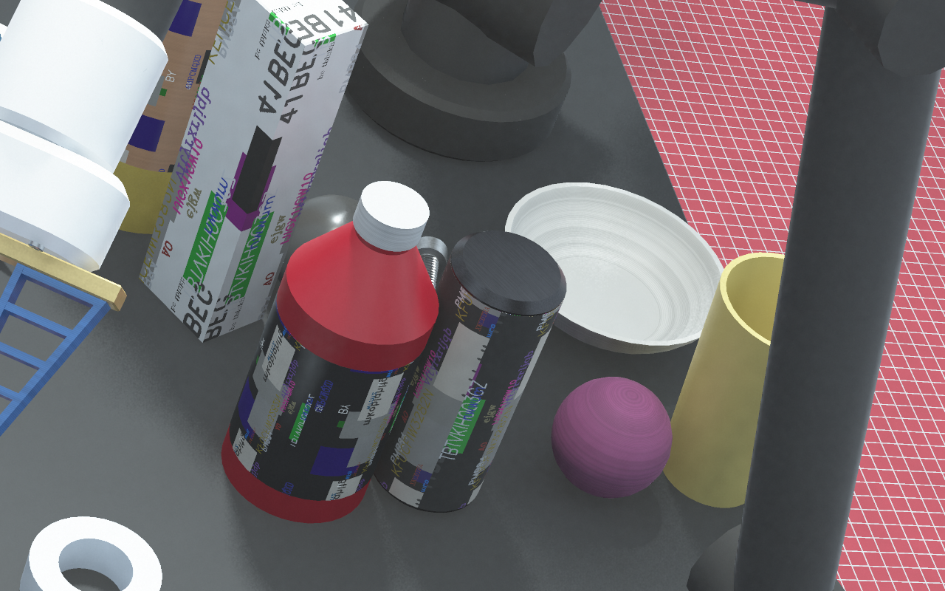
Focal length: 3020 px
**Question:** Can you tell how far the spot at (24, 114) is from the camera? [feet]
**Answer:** 2.9 feet

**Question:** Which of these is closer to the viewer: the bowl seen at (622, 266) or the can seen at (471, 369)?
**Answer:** The can

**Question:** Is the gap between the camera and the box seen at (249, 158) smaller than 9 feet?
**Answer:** Yes

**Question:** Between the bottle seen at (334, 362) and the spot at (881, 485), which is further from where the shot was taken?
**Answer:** The spot at (881, 485)

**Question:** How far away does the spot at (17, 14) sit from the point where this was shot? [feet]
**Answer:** 3.0 feet

